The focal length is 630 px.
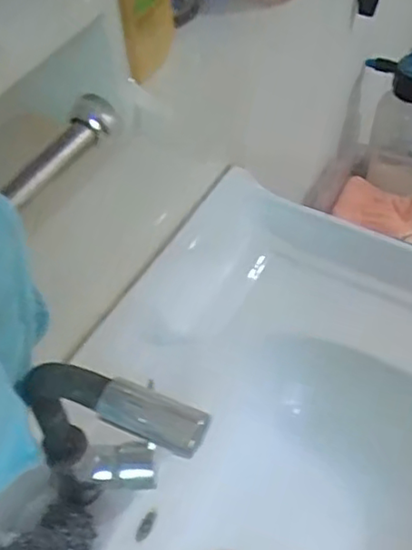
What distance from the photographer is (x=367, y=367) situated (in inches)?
26.42

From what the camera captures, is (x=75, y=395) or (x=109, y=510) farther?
(x=109, y=510)

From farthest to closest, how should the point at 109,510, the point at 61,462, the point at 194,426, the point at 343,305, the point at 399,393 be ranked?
the point at 343,305, the point at 399,393, the point at 109,510, the point at 61,462, the point at 194,426

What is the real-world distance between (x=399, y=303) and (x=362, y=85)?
1.813 feet

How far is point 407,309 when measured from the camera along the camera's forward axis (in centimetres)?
70.0

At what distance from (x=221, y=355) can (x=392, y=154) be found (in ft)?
2.092

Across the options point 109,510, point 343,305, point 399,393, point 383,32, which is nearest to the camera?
point 109,510

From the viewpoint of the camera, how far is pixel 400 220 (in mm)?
1122

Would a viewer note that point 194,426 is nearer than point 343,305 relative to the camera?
Yes

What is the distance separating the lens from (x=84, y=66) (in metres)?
0.367

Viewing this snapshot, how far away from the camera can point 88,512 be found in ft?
1.902

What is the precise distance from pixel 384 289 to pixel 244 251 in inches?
6.66

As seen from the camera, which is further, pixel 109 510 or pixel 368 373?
pixel 368 373

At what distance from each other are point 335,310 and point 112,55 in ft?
1.459

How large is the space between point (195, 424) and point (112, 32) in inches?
8.86

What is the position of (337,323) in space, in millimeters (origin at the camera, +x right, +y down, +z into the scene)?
(153, 56, 718)

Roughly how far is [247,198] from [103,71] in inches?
15.36

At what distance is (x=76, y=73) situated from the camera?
1.218 ft

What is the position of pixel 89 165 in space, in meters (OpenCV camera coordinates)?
(-0.087, -0.081, 0.490)

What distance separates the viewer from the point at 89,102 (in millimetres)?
382

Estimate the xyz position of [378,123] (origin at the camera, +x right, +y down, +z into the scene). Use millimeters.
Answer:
(324, -281, 1180)

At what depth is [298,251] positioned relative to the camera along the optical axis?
2.452ft

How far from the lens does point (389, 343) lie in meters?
0.691
